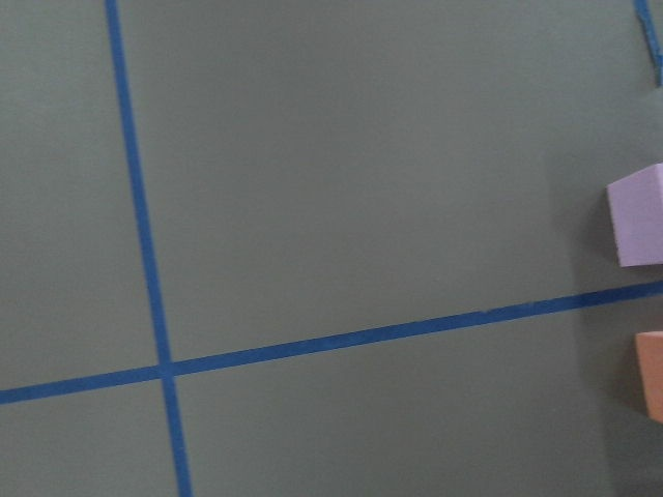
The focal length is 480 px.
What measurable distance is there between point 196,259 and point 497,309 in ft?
0.711

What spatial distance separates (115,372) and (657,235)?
1.202 feet

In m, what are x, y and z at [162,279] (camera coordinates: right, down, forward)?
(-0.122, 0.021, 0.346)

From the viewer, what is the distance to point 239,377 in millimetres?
339

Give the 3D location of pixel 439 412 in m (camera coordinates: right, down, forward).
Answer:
(0.075, 0.112, 0.332)

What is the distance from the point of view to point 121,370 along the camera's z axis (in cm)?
34.1

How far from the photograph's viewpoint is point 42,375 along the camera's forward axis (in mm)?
342

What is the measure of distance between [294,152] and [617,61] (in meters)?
0.246

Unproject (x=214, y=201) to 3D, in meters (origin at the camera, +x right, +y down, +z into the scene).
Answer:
(-0.085, -0.036, 0.349)

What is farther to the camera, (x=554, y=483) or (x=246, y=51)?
(x=246, y=51)

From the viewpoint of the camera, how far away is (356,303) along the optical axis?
341 mm

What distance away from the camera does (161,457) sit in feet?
1.103

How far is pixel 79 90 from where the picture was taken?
1.176ft

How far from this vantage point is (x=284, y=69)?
0.357 metres

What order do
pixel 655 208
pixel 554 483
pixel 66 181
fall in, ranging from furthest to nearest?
pixel 66 181
pixel 554 483
pixel 655 208

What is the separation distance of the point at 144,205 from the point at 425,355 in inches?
8.99

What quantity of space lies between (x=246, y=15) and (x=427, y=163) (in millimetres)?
176

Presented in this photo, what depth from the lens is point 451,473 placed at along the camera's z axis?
1.078ft

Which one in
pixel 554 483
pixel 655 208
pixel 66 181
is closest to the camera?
pixel 655 208

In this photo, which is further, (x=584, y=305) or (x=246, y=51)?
(x=246, y=51)

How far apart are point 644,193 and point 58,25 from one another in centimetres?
42.7

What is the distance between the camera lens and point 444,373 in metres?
0.334
